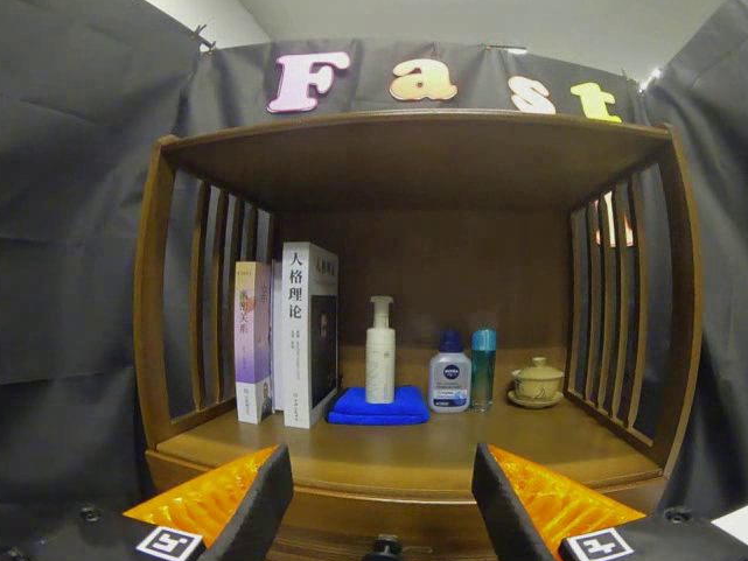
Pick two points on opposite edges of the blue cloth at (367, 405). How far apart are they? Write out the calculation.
True size ≈ 12.3 cm
Edges: (334, 405), (425, 405)
Size in the image = 425 - 334 = 91 px
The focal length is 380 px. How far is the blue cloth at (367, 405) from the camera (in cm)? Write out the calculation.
Depth = focal length * true size / size in the image = 380 * 12.3 / 91 = 51.4 cm
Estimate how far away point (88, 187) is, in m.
0.719
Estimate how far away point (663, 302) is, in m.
0.968
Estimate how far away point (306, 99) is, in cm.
124.6
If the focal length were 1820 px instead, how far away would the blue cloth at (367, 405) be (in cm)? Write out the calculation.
Depth = focal length * true size / size in the image = 1820 * 12.3 / 91 = 246.0 cm
